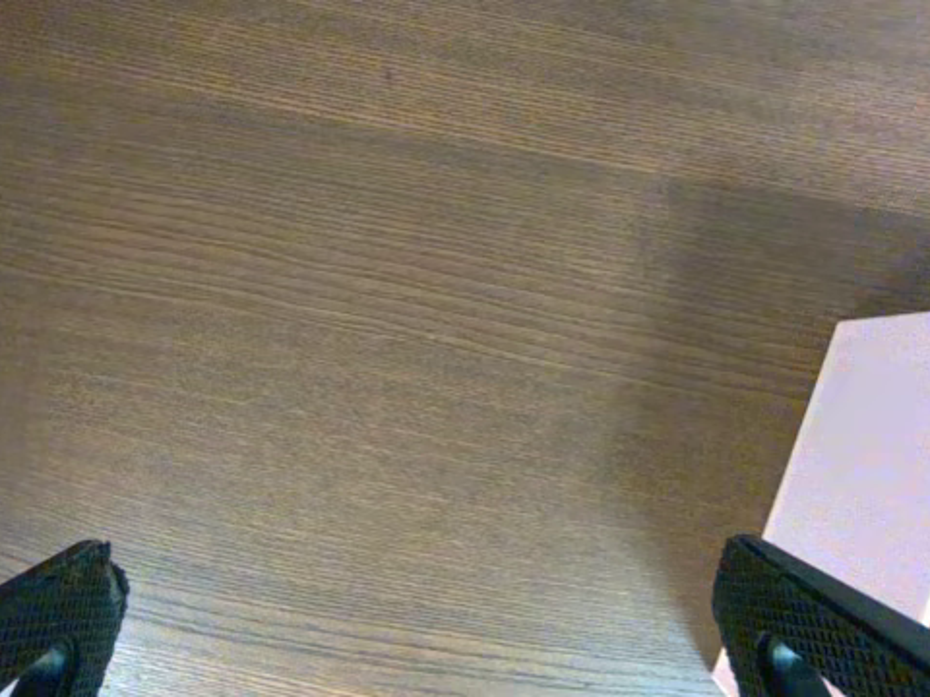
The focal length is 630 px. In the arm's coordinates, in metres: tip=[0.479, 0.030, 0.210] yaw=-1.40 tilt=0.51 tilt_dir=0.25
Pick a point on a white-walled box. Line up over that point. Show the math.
White-walled box: at (921, 370)
Where the gripper would land: (439, 441)
Gap right in the image ≈ 0.189 m
Gap up in the image ≈ 0.036 m
Image right, in the arm's axes = (cos(yaw), sin(yaw)) = (cos(-1.40), sin(-1.40)) = (0.170, -0.985)
Image up, in the arm's axes = (-sin(yaw), cos(yaw)) = (0.985, 0.170)
Move = gap right × image right + gap up × image up = 0.189 × (0.170, -0.985) + 0.036 × (0.985, 0.170) = (0.068, -0.180) m
Goal = tip + move = (0.479, 0.030) + (0.068, -0.180) = (0.547, -0.150) m
Length of the move = √(0.068² + (-0.180)²) = 0.192 m
Lined up before the move (within 0.02 m)? 0.192 ≥ 0.02, so no
